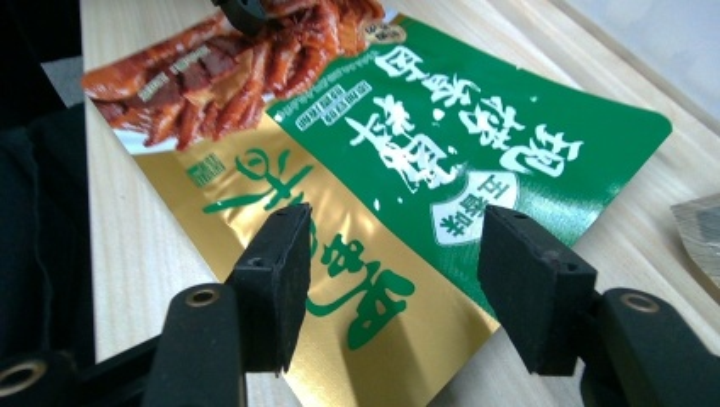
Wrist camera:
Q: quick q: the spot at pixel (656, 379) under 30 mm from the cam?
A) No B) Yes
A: A)
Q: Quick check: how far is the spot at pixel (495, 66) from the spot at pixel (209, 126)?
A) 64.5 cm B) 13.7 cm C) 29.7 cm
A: B)
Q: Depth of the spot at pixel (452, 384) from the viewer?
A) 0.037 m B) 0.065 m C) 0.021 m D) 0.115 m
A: D)
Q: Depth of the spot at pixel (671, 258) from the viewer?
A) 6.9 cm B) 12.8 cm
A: B)
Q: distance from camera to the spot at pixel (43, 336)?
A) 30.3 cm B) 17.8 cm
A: B)
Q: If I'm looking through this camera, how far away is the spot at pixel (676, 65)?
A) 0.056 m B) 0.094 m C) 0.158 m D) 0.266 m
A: C)
